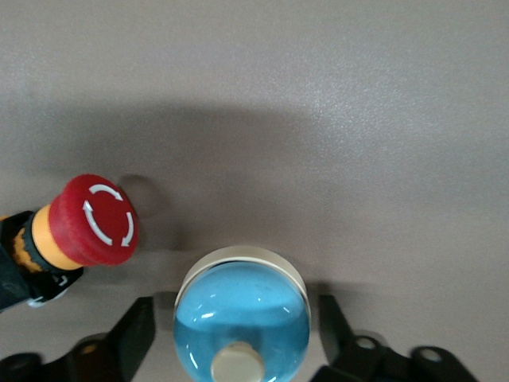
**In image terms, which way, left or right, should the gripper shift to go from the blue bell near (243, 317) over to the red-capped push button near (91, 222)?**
Left

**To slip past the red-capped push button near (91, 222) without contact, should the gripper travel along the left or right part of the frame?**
Right

